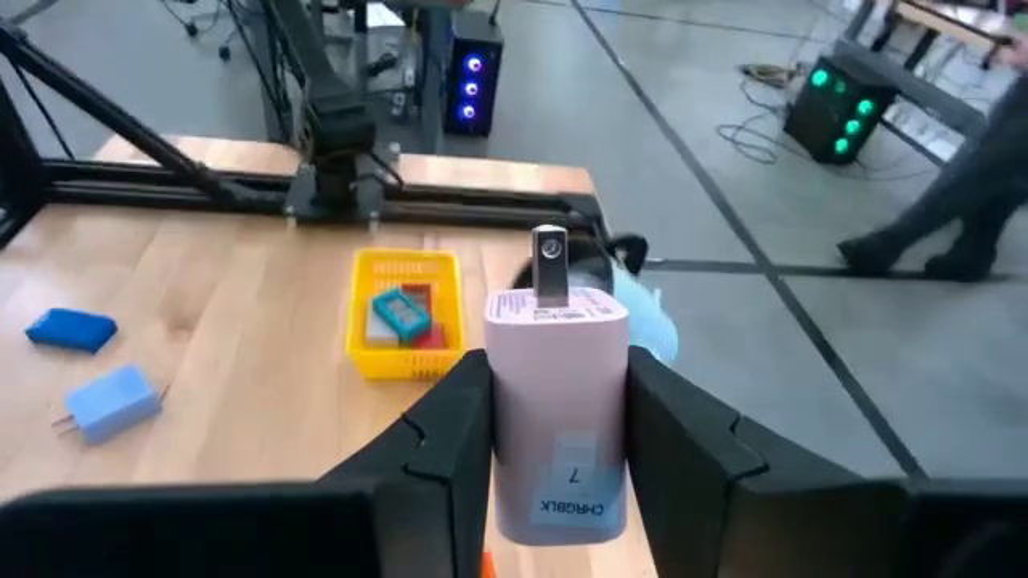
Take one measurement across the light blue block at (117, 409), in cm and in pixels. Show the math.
True size: about 5.0 cm
Opposite edges: (100, 378), (127, 428)
Size in the image = sqrt((127 - 100)^2 + (428 - 378)^2) = 57 px
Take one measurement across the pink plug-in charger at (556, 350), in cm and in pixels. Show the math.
True size: about 6.2 cm
Opposite edges: (556, 227), (556, 543)
Size in the image = 543 - 227 = 316 px
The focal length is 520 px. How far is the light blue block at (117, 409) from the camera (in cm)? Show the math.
Distance from the camera = focal length * true size / size in the image = 520 * 5.0 / 57 = 45.6 cm
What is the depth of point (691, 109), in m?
3.407
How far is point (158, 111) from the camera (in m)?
2.335
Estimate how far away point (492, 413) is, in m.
0.095
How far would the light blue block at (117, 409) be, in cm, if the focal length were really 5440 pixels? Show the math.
Distance from the camera = focal length * true size / size in the image = 5440 * 5.0 / 57 = 477.2 cm
